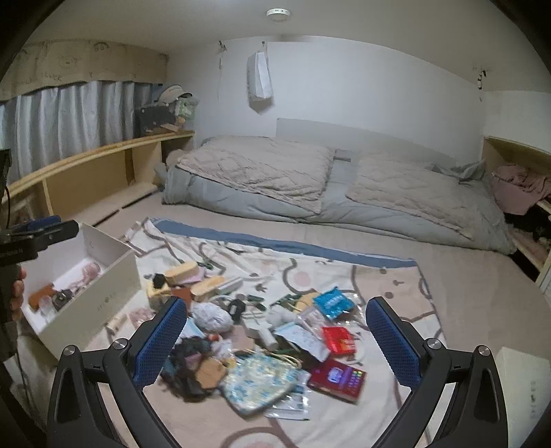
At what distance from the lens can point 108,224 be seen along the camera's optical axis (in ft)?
2.212

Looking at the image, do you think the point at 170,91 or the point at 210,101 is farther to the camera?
the point at 210,101

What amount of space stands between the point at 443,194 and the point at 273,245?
0.841m

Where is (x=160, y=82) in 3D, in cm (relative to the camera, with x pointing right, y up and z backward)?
(-81.2, 107.6, -102.1)

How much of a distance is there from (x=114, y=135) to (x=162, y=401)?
131.4 cm

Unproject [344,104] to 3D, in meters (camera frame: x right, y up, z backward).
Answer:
(0.377, 0.738, -0.977)

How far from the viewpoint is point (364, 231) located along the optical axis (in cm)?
82.0

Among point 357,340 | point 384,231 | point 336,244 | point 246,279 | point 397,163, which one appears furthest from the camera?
point 397,163

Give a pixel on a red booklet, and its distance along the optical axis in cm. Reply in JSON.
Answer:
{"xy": [338, 376], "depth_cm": 27.8}

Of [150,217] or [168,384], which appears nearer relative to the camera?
[168,384]

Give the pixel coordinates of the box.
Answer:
(90, 300)

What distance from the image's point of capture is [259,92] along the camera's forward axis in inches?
36.94

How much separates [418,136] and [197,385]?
4.722 feet

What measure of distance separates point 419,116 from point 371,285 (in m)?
1.088

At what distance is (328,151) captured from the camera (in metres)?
1.020

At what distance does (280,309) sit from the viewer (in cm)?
39.6

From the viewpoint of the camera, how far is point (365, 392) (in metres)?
0.263

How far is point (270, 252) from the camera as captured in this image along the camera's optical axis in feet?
1.905

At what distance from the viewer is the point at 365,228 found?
820mm
